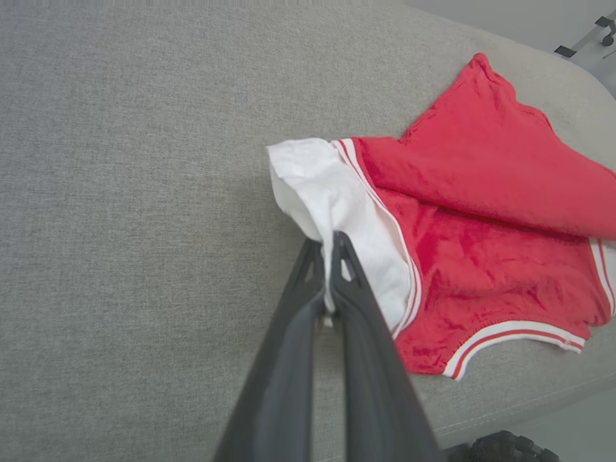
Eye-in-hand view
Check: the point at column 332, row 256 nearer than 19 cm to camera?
yes
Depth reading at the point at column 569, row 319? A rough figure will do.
It's roughly 26 cm from the lens.
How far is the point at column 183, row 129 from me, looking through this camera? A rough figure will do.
Close to 21 cm.
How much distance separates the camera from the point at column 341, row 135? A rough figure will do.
Close to 26 cm.
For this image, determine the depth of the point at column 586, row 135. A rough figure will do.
40 cm from the camera.
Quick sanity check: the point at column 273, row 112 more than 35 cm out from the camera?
no
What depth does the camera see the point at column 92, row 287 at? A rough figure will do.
The point at column 92, row 287 sits about 17 cm away.
